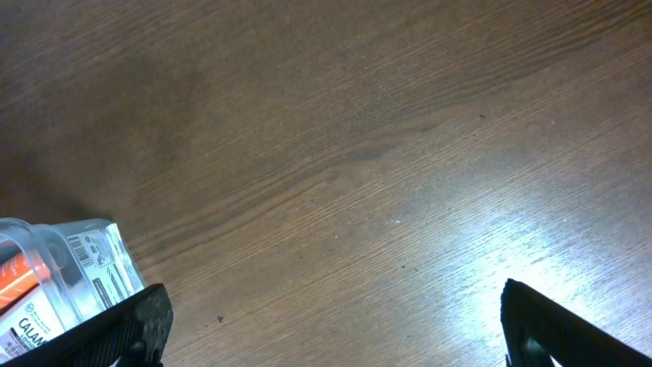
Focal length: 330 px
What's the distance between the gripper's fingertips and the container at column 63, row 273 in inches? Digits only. 7.2
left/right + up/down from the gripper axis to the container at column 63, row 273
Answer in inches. 6.1 to the left and 2.3 down
